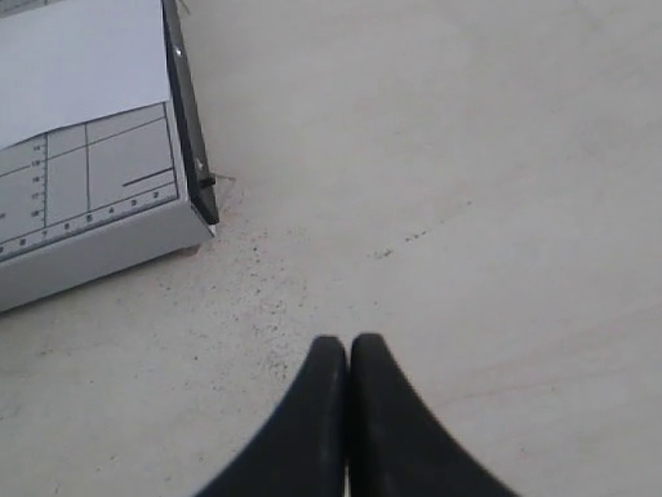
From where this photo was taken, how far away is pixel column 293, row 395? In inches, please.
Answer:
Looks like 3.7 inches.
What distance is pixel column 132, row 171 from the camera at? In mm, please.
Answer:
Close to 289 millimeters.
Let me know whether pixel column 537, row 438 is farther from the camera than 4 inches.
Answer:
yes
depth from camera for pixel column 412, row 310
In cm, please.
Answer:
It's 26.5 centimeters away.
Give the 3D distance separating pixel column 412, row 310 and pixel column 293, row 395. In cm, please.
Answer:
My estimate is 17.5 centimeters.
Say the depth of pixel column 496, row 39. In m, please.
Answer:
Maybe 0.327 meters.
